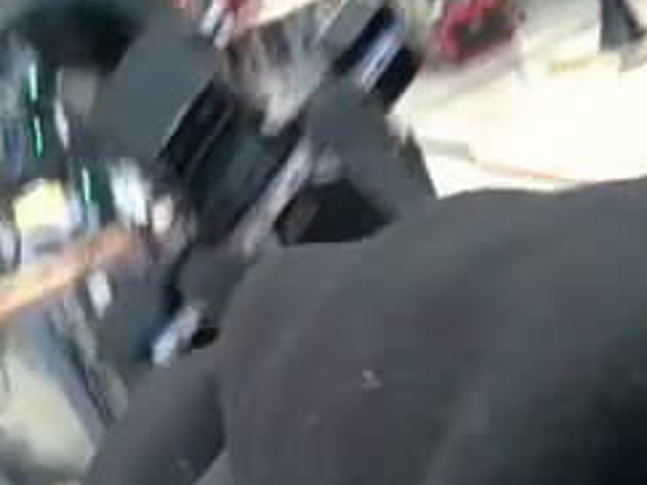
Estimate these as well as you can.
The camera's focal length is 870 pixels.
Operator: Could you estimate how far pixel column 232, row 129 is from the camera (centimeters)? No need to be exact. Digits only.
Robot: 35
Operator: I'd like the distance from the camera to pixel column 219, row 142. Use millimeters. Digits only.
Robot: 351
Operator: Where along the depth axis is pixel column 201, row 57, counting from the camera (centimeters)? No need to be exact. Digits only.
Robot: 34
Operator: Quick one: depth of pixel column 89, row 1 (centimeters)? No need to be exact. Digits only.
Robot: 34
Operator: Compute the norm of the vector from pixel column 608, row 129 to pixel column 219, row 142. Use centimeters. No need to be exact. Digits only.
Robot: 92
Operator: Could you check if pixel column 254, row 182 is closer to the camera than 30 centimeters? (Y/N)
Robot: N.
